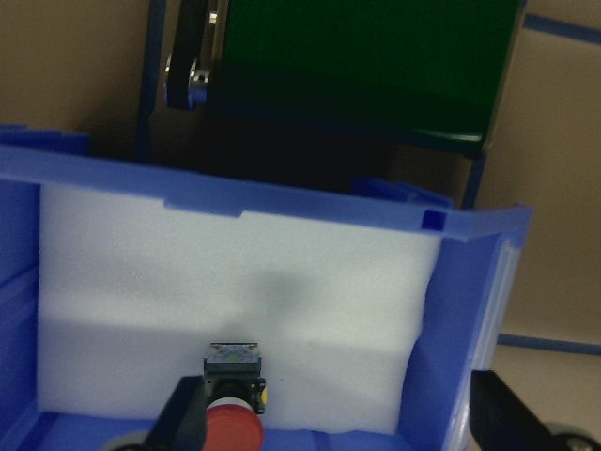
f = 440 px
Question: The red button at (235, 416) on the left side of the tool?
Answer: yes

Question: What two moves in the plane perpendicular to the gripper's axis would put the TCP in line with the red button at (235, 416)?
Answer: left by 50 mm, down by 60 mm

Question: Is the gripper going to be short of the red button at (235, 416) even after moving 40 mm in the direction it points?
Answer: yes

